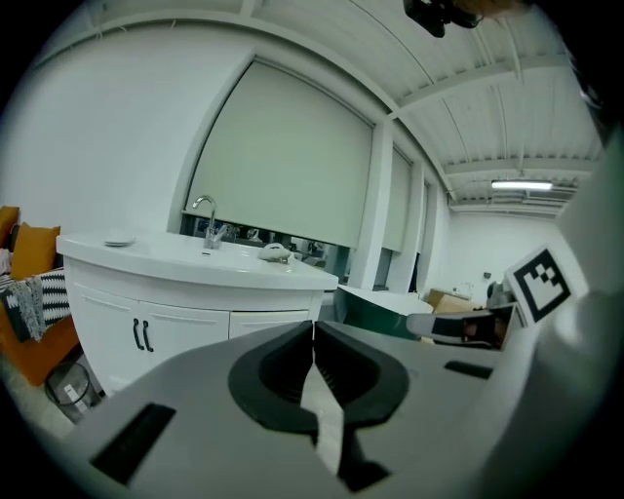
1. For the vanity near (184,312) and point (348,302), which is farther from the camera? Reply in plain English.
Of the two, the vanity near (184,312) and point (348,302), the farther is point (348,302).
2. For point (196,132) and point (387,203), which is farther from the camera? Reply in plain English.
Of the two, point (196,132) and point (387,203), the farther is point (387,203).
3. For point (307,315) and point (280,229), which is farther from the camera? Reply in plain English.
Of the two, point (307,315) and point (280,229), the farther is point (280,229).
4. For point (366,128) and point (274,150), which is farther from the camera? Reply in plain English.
Of the two, point (366,128) and point (274,150), the farther is point (366,128).
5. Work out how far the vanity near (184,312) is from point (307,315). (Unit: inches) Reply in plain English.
Between the vanity near (184,312) and point (307,315), the distance is 17.2 inches.
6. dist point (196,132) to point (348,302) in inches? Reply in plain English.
Point (196,132) and point (348,302) are 56.1 inches apart.
